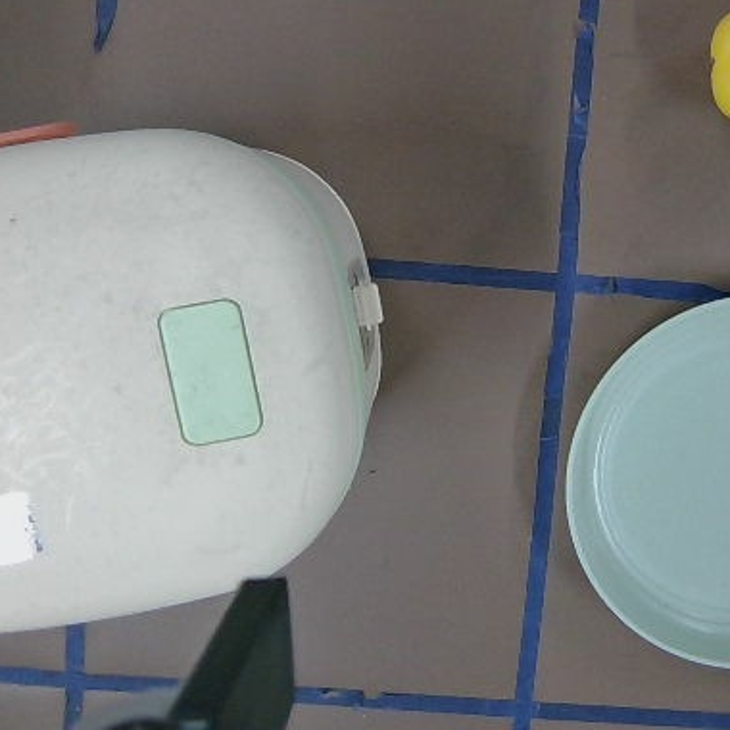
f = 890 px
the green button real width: 1.0 inches
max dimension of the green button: 1.8 inches
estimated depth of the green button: 11.1 inches
